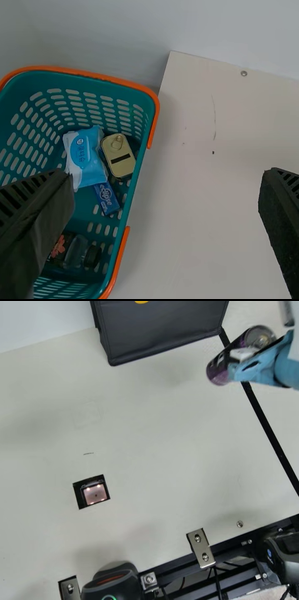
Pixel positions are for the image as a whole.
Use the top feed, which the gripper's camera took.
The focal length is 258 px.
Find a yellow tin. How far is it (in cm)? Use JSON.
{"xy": [118, 155], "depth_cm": 56.0}
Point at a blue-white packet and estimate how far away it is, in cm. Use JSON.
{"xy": [85, 157], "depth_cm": 53.9}
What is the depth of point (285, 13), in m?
0.455
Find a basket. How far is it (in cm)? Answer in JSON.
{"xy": [146, 97], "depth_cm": 46.7}
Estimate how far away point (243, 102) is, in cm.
54.1
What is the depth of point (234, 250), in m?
0.421
